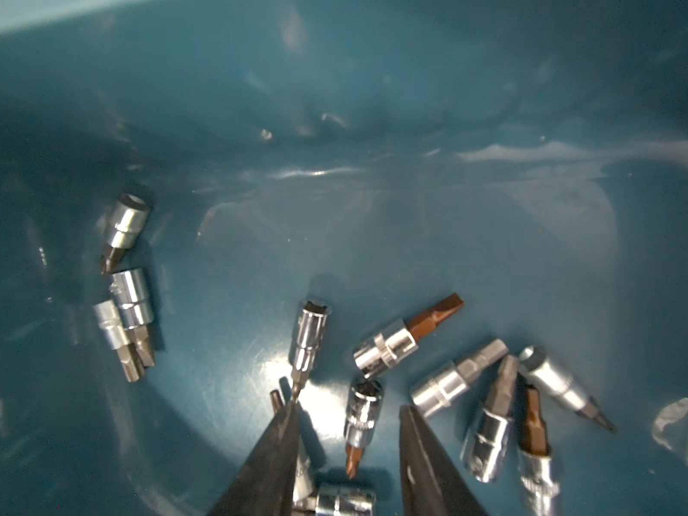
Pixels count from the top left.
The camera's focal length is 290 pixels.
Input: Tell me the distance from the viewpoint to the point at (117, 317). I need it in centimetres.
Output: around 11.8 centimetres
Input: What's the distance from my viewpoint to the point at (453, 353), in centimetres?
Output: around 9.8 centimetres
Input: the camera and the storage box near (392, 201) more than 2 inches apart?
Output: yes
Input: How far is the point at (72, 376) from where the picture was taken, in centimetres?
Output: around 11.9 centimetres
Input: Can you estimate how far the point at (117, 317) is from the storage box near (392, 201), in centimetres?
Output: around 11.7 centimetres
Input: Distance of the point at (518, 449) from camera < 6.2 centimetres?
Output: no
